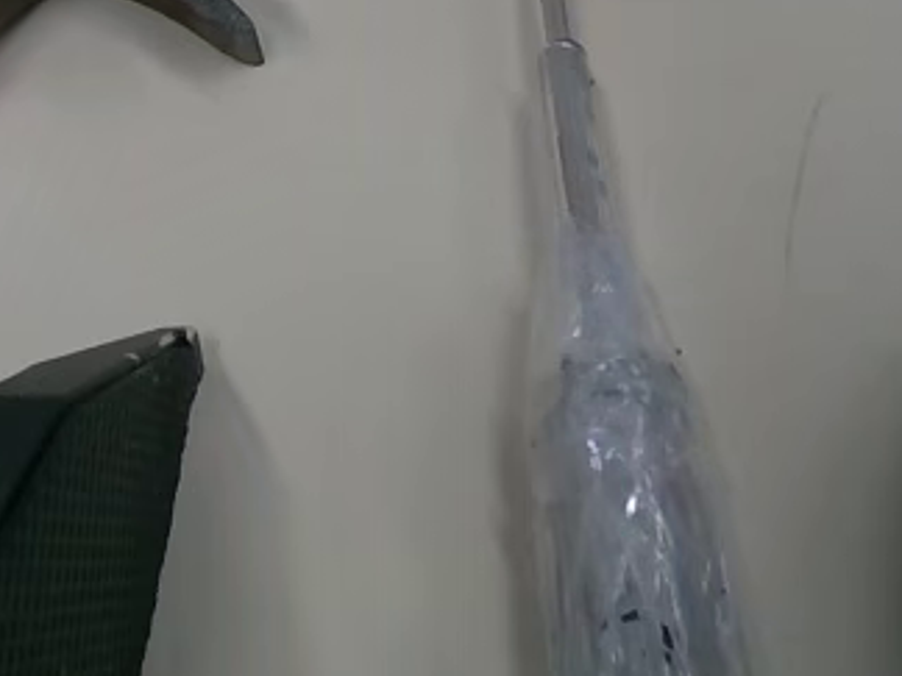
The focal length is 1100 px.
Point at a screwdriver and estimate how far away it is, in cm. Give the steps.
Position in the image: (633, 577)
Edges: (532, 440), (693, 419)
Apparent span = sqrt((693 - 532)**2 + (440 - 419)**2) = 162 px
Actual span ~ 1.3 cm
Depth = focal length * actual span / apparent span = 1100 * 1.3 / 162 = 8.8 cm
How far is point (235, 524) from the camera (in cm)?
9.5
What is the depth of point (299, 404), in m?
0.101
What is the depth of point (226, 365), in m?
0.103
